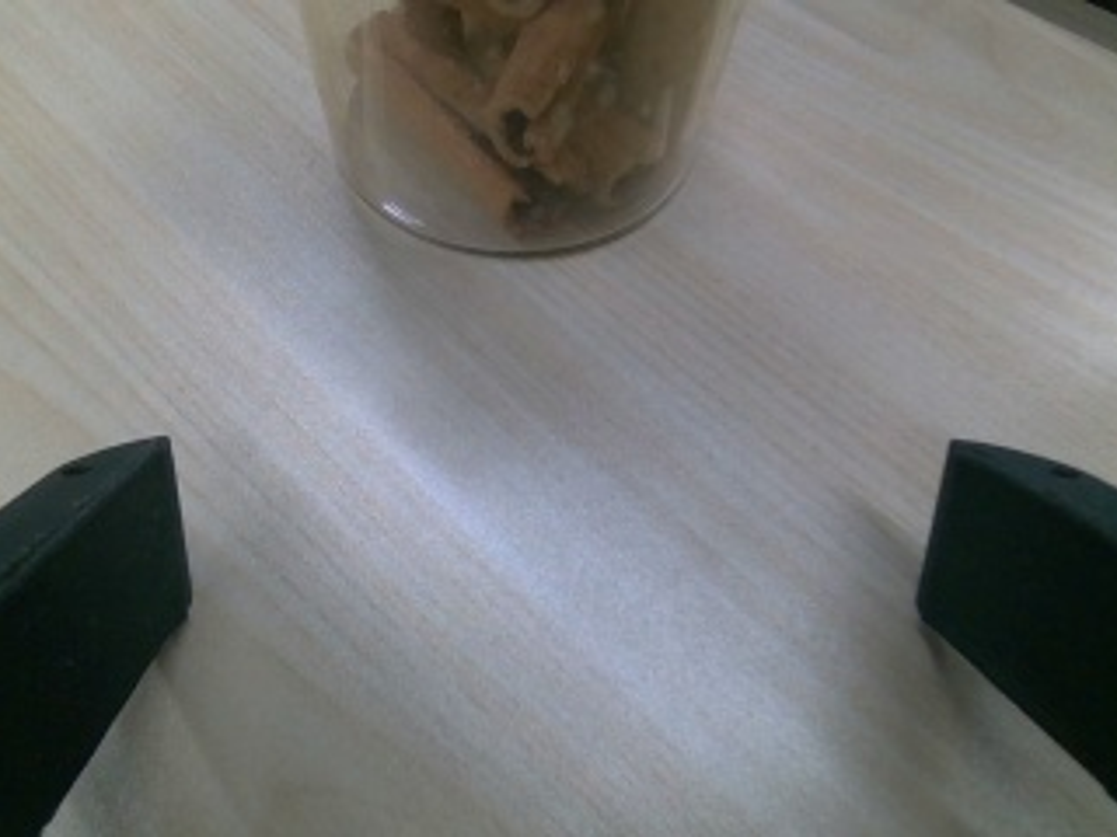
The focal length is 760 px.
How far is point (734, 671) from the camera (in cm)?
9.2
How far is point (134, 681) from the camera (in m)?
0.073
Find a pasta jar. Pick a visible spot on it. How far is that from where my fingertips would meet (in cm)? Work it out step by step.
Where the fingertips would meet: at (544, 462), depth ≈ 11.2 cm
Pasta jar: at (514, 106), depth ≈ 9.8 cm
Forward = object depth − fingertip depth = 9.8 − 11.2 = -1.4 cm
Right of the fingertips ≈ -0.5 cm
Down from the fingertips ≈ -4.7 cm
Total distance = √(forward² + right² + down²) = √((-1.4)² + (-0.5)² + (-4.7)²) = 4.9 cm
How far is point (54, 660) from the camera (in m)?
0.061
